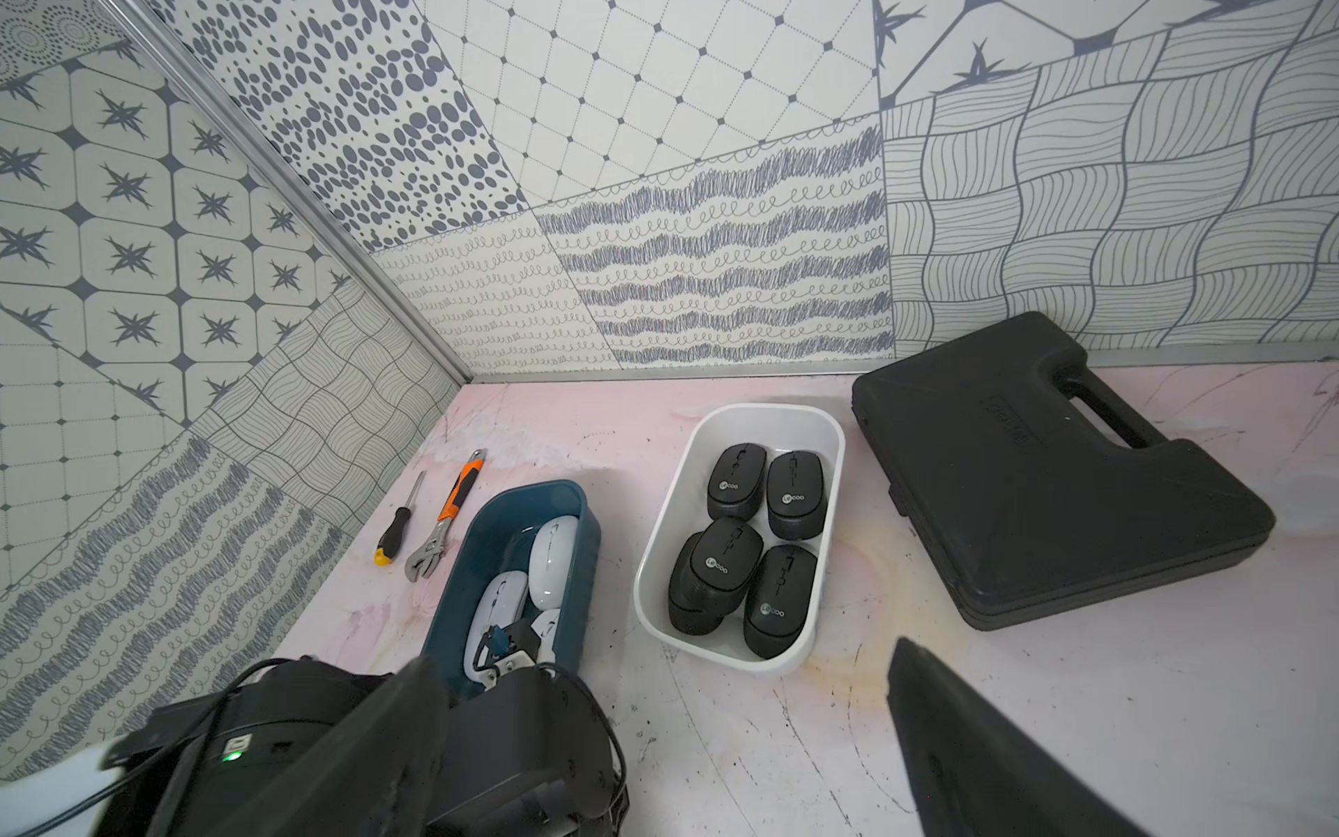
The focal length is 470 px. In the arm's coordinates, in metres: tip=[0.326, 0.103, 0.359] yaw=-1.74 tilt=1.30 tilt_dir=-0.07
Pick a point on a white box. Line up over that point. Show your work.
White box: at (768, 415)
Going straight down, the gripper lands: below the picture
Offset right in the picture: about 0.018 m
Offset up in the picture: about 0.336 m
Picture right, in the arm's axes = (cos(yaw), sin(yaw)) = (cos(-1.74), sin(-1.74)) = (-0.168, -0.986)
Picture up, in the arm's axes = (-sin(yaw), cos(yaw)) = (0.986, -0.168)
Move = offset right * picture right + offset up * picture up = 0.018 * (-0.168, -0.986) + 0.336 * (0.986, -0.168) = (0.328, -0.074) m
Target = tip + move = (0.326, 0.103) + (0.328, -0.074) = (0.654, 0.029) m
Distance to move = sqrt(0.328^2 + (-0.074)^2) = 0.336 m
Lined up to begin with (within 0.02 m)? 0.336 >= 0.02, so no
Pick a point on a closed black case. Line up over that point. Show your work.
Closed black case: at (1049, 470)
Going straight down, the gripper lands: below the picture
Offset right in the picture: about 0.214 m
Offset up in the picture: about 0.198 m
Picture right, in the arm's axes = (cos(yaw), sin(yaw)) = (cos(-1.74), sin(-1.74)) = (-0.168, -0.986)
Picture up, in the arm's axes = (-sin(yaw), cos(yaw)) = (0.986, -0.168)
Move = offset right * picture right + offset up * picture up = 0.214 * (-0.168, -0.986) + 0.198 * (0.986, -0.168) = (0.159, -0.244) m
Target = tip + move = (0.326, 0.103) + (0.159, -0.244) = (0.485, -0.141) m
Distance to move = sqrt(0.159^2 + (-0.244)^2) = 0.291 m
Lined up to begin with (within 0.02 m)? 0.291 >= 0.02, so no
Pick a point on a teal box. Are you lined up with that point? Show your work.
Teal box: at (581, 550)
Going straight down, the gripper lands: below the picture
Offset right in the picture: about -0.203 m
Offset up in the picture: about 0.235 m
Picture right, in the arm's axes = (cos(yaw), sin(yaw)) = (cos(-1.74), sin(-1.74)) = (-0.168, -0.986)
Picture up, in the arm's axes = (-sin(yaw), cos(yaw)) = (0.986, -0.168)
Move = offset right * picture right + offset up * picture up = -0.203 * (-0.168, -0.986) + 0.235 * (0.986, -0.168) = (0.266, 0.161) m
Target = tip + move = (0.326, 0.103) + (0.266, 0.161) = (0.592, 0.264) m
Distance to move = sqrt(0.266^2 + 0.161^2) = 0.311 m
Lined up (within 0.02 m)? 0.311 >= 0.02, so no
